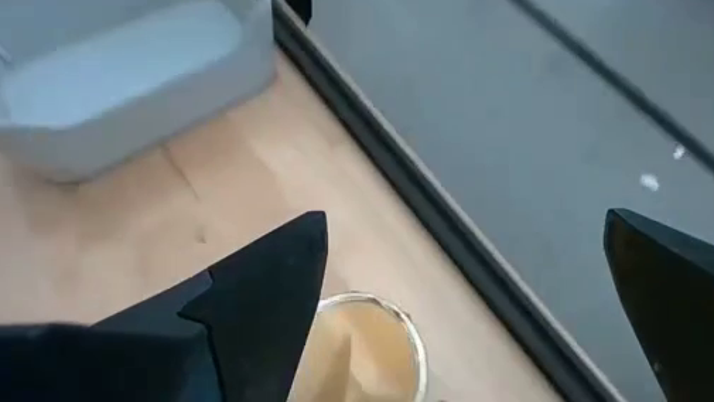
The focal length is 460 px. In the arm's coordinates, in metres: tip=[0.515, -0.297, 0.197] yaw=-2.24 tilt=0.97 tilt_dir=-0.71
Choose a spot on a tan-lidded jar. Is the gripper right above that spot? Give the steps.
Tan-lidded jar: at (366, 344)
Going straight down, the gripper lands at: (419, 369)
Gap right in the image ≈ -0.027 m
Gap up in the image ≈ -0.008 m (measured parallel to the ground, though from here the point appears above the landing spot)
Image right, in the arm's axes = (cos(yaw), sin(yaw)) = (cos(-2.24), sin(-2.24)) = (-0.620, -0.784)
Image up, in the arm's axes = (-sin(yaw), cos(yaw)) = (0.784, -0.620)
Move = gap right × image right + gap up × image up = -0.027 × (-0.620, -0.784) + (-0.008) × (0.784, -0.620) = (0.010, 0.026) m
New position = tip + move = (0.515, -0.297) + (0.010, 0.026) = (0.525, -0.271) m
Length of the move = √(0.010² + 0.026²) = 0.028 m
Lined up (within 0.02 m)? 0.028 ≥ 0.02, so no
